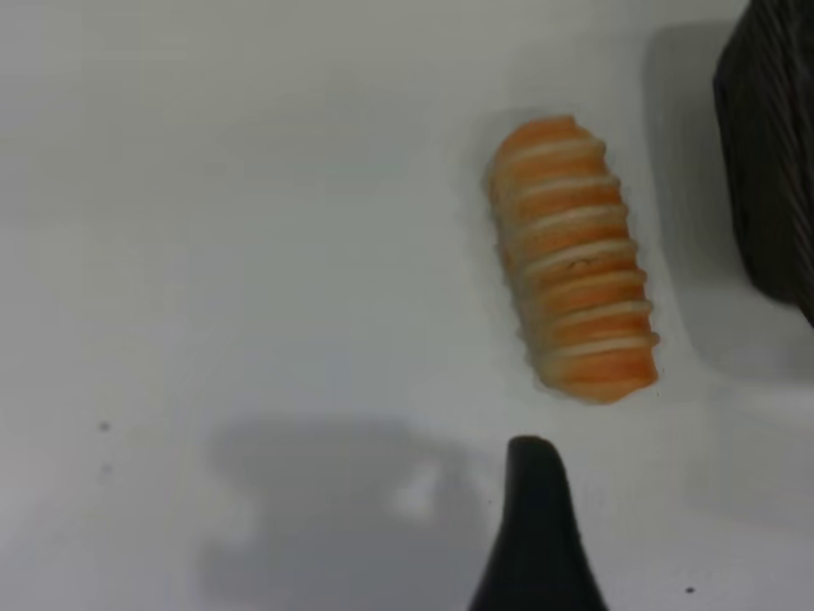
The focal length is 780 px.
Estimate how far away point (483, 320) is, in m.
0.374
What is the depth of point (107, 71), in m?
0.392
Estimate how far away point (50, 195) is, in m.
0.375
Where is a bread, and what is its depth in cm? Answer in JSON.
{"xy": [572, 257], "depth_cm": 34.2}
